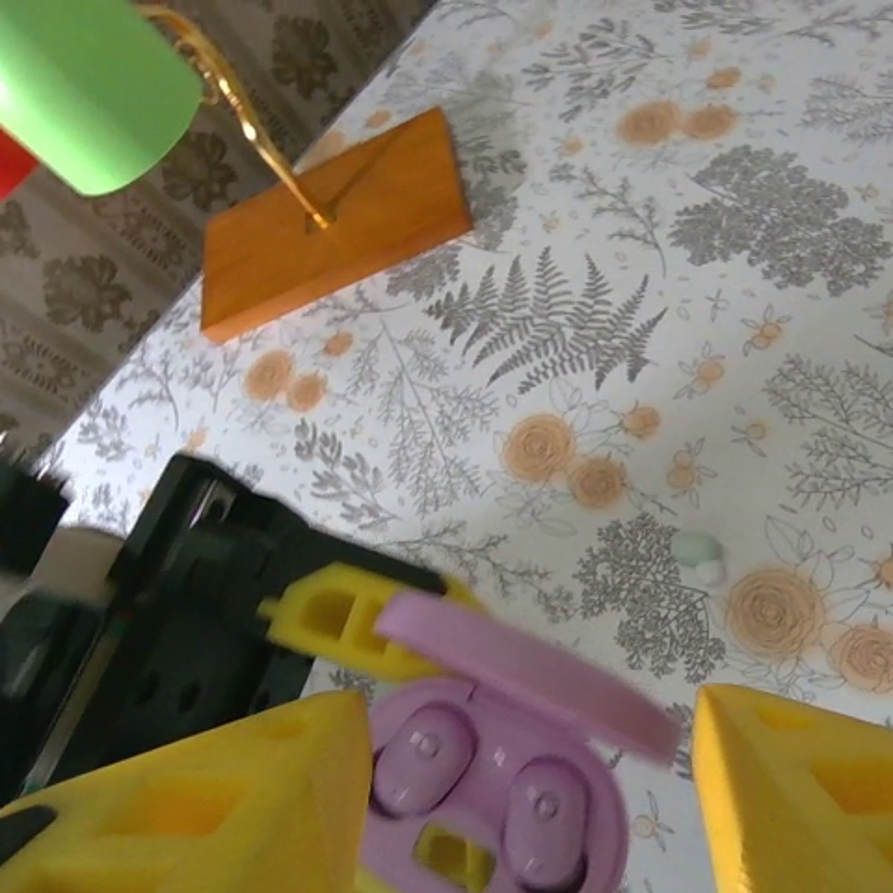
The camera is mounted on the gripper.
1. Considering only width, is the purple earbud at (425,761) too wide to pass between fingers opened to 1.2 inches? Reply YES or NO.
NO
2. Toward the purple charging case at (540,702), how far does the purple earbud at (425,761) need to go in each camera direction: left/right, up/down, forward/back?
Right by 0.9 inches, up by 0.8 inches and back by 0.8 inches
